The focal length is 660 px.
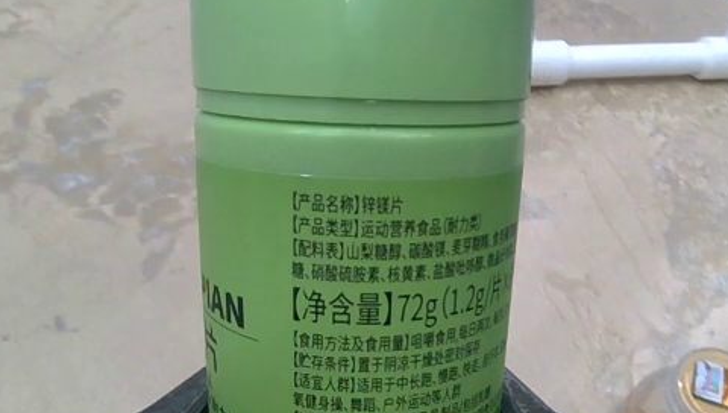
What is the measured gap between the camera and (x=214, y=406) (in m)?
0.100

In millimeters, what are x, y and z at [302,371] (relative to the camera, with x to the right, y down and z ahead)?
(-8, 22, 85)

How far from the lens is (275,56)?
7.9 cm

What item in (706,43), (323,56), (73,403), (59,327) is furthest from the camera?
(706,43)

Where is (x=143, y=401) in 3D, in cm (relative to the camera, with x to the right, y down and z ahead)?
(-11.8, 10.5, 34.8)

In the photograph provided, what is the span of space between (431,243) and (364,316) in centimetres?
1.3

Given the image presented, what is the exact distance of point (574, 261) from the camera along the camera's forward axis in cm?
41.9

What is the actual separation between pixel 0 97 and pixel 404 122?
1.620ft

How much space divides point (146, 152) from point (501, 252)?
40.9 cm

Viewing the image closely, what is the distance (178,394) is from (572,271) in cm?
34.3

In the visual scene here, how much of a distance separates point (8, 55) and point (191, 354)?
0.302 meters

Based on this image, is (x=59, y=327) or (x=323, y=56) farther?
(x=59, y=327)

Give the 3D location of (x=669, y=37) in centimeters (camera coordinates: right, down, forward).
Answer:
(26.9, -14.8, 57.5)

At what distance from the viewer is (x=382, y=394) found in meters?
0.085

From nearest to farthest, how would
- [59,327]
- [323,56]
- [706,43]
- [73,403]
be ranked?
[323,56]
[73,403]
[59,327]
[706,43]

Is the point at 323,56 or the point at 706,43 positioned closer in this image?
the point at 323,56

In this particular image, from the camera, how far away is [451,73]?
0.079m

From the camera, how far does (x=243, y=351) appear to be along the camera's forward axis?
0.089 metres

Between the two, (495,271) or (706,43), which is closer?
(495,271)

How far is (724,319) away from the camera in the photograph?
1.298 feet

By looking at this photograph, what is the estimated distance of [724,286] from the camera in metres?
0.413

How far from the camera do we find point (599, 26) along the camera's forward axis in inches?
22.86

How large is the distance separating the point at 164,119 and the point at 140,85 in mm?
41
